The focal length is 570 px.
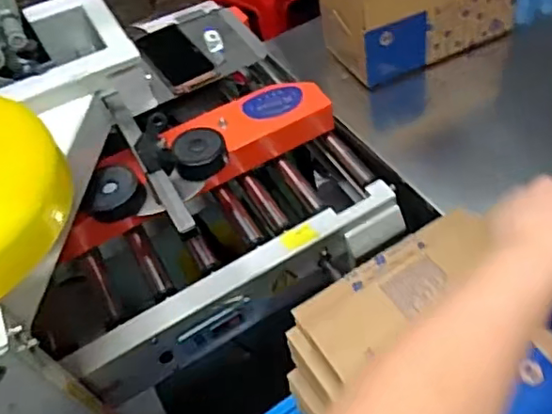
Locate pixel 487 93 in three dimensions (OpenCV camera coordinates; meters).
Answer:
(0.437, -0.234, 1.103)

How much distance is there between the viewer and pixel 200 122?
904 millimetres

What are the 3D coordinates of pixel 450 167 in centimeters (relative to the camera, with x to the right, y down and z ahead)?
(37.3, -8.3, 115.7)

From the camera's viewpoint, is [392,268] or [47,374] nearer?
[47,374]

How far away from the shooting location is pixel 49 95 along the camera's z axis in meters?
0.737

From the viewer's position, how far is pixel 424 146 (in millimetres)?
1073

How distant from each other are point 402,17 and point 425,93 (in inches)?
6.63

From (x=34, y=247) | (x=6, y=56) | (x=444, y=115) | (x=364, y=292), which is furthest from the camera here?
(x=444, y=115)

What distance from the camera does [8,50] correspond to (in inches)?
31.91

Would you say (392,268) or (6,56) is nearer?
(392,268)

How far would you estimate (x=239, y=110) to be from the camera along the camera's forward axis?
0.913m

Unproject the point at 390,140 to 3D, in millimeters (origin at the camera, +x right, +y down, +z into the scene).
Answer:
(223, -129, 1068)

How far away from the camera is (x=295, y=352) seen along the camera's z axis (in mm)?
724

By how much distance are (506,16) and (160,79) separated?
62.1cm

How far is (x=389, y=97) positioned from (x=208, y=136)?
36.7cm

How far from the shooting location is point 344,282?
0.742 meters

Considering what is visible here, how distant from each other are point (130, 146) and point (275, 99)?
0.254m

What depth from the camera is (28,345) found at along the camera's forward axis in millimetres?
624

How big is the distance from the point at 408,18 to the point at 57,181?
1.943 ft

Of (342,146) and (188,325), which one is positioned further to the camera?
(342,146)

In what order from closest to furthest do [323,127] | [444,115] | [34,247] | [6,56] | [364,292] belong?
[34,247]
[364,292]
[6,56]
[323,127]
[444,115]

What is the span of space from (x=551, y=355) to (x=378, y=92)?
1.837ft

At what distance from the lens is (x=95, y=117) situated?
0.778m
